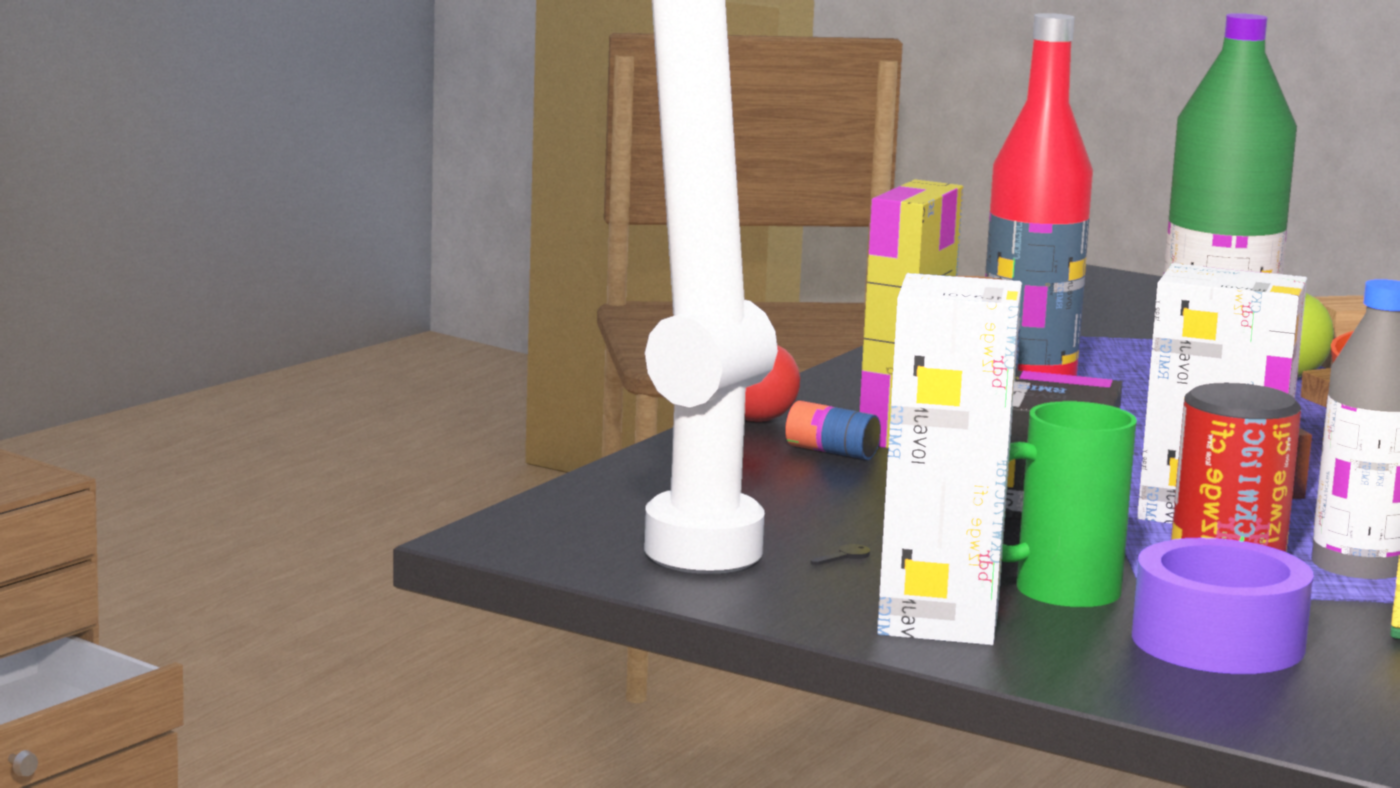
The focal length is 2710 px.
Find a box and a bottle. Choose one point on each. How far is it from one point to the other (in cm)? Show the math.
Box: pixel (948, 457), depth ≈ 157.3 cm
Bottle: pixel (1044, 207), depth ≈ 203.4 cm
Difference across the image ≈ 21.0 cm
Depth difference = 203.4 - 157.3 = 46.1 cm
Total distance = √(difference across the image² + depth difference²) = √(21.0² + 46.1²) = 50.7 cm
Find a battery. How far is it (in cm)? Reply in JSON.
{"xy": [833, 430], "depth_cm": 194.6}
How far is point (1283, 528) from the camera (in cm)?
173.8
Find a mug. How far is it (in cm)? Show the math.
Location: (1074, 503)
Edges: (1058, 604), (1075, 402)
Size in pixels = √((1075 - 1058)² + (604 - 402)²) = 203 px
Physical size ≈ 12.9 cm
Distance from the camera = focal length × physical size / size in pixels = 2710 × 12.9 / 203 = 172.2 cm
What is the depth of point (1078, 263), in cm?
205.9
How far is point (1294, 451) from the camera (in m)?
1.729
